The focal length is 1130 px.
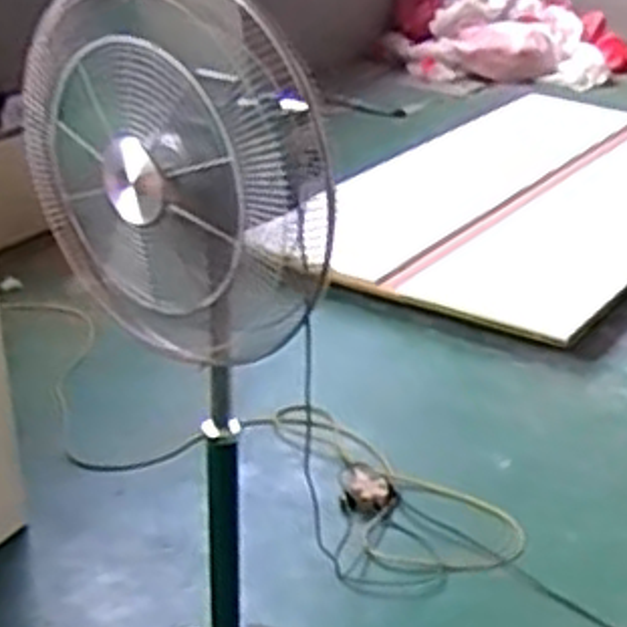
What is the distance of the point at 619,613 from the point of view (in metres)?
2.33

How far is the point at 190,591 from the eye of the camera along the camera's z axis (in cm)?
221.6

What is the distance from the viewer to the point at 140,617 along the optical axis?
219.8 centimetres

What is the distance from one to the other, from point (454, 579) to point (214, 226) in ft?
4.03

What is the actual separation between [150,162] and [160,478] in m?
1.36

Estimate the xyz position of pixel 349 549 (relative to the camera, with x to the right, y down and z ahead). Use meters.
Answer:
(0.076, 0.500, 2.374)

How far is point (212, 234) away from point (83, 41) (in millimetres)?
265

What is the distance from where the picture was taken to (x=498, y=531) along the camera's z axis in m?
2.44

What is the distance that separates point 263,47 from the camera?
141.1cm

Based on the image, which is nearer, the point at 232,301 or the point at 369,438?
the point at 232,301

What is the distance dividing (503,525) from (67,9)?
153.7 centimetres

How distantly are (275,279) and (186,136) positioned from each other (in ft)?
0.65

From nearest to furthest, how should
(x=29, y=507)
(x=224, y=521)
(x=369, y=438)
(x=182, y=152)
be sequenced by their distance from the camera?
1. (x=182, y=152)
2. (x=224, y=521)
3. (x=29, y=507)
4. (x=369, y=438)

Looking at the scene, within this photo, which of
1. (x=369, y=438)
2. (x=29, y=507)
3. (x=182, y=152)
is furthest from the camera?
(x=369, y=438)

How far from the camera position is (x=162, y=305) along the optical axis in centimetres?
140.5

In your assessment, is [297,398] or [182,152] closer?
[182,152]

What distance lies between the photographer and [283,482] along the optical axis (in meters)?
2.61

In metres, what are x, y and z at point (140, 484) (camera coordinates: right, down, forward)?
(-0.387, 0.385, 2.556)

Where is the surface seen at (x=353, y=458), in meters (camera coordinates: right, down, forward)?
(0.098, 0.352, 2.729)

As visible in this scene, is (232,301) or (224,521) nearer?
(232,301)

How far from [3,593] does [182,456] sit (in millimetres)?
616

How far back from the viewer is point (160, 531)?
2.43 metres

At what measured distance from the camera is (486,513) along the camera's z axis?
250.8 centimetres
